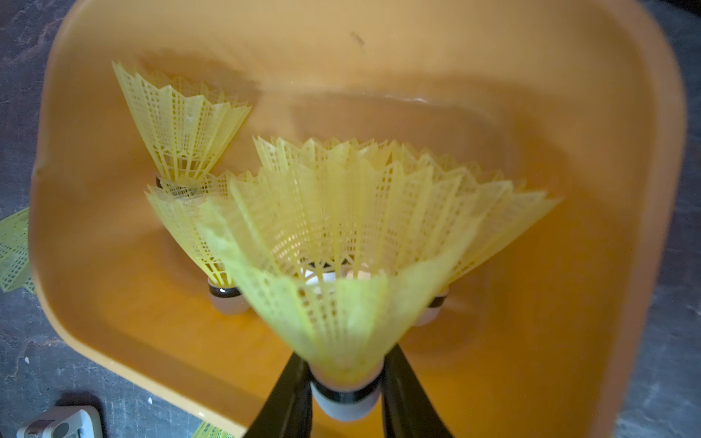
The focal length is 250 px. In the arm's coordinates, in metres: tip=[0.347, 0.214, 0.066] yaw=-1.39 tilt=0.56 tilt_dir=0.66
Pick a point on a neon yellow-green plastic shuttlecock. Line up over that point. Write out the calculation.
Neon yellow-green plastic shuttlecock: pixel (188, 119)
Where the gripper would land: (347, 354)
Gap right in the image ≈ -0.087 m
Gap up in the image ≈ 0.096 m
Image right, in the arm's axes = (cos(yaw), sin(yaw)) = (cos(-1.39), sin(-1.39)) = (0.180, -0.984)
Image up, in the arm's axes = (-sin(yaw), cos(yaw)) = (0.984, 0.180)
Move = gap right * image right + gap up * image up = -0.087 * (0.180, -0.984) + 0.096 * (0.984, 0.180) = (0.079, 0.103) m
Target = tip + move = (0.347, 0.214) + (0.079, 0.103) = (0.426, 0.317) m
Length of the move = sqrt(0.079^2 + 0.103^2) = 0.130 m
Lined up already (within 0.02 m)? 0.130 >= 0.02, so no
